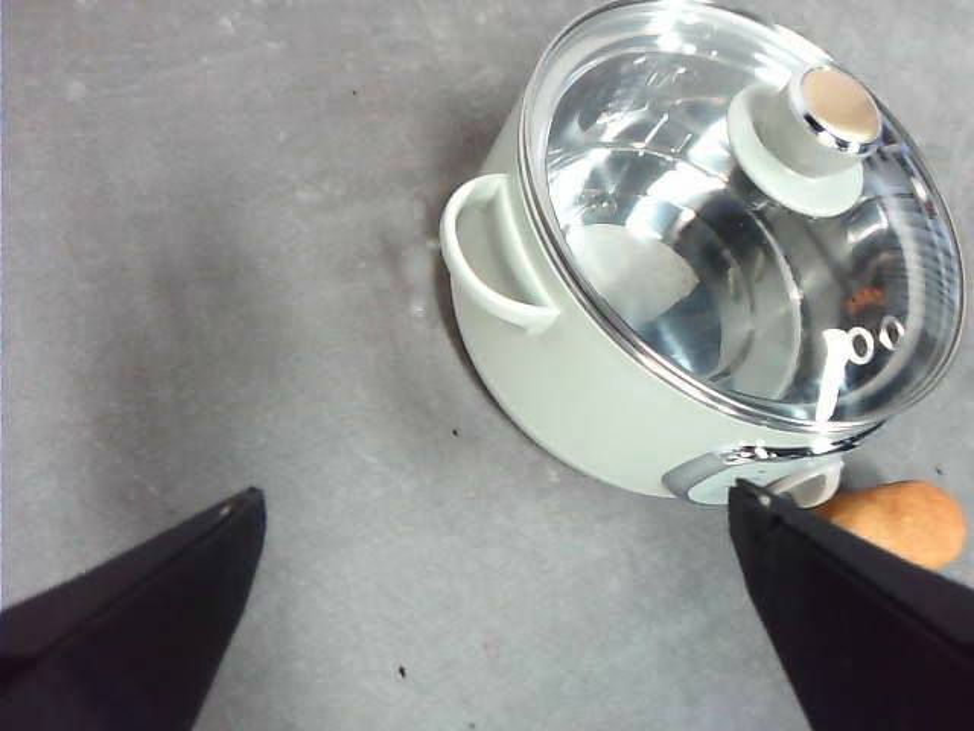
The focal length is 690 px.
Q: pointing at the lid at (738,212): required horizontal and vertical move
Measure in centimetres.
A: 15.1 cm to the right, then 1.0 cm up.
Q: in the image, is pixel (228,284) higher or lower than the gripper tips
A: Higher.
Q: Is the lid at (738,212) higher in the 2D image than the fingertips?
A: Yes.
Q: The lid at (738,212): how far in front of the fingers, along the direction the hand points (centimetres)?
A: About 32.7 cm.
